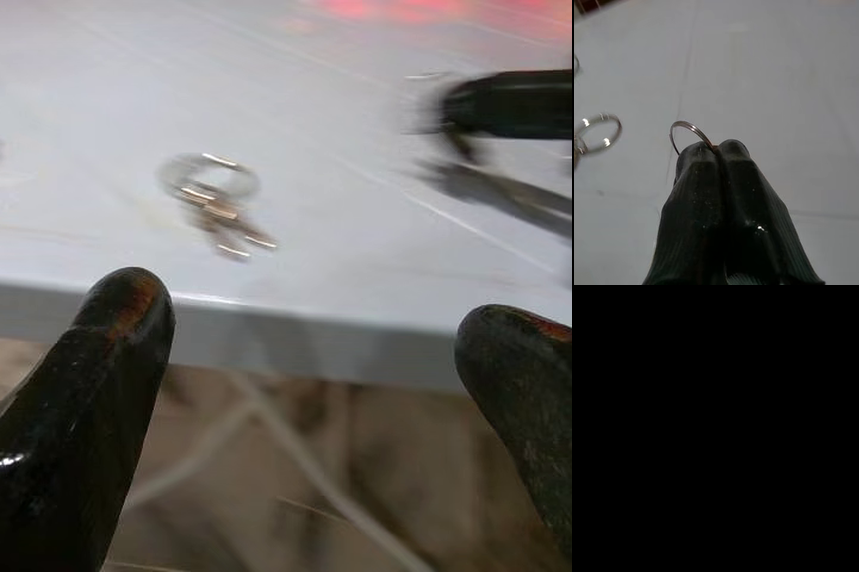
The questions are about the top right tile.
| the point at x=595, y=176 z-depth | 16 cm |
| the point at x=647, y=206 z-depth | 14 cm |
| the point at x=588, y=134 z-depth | 19 cm |
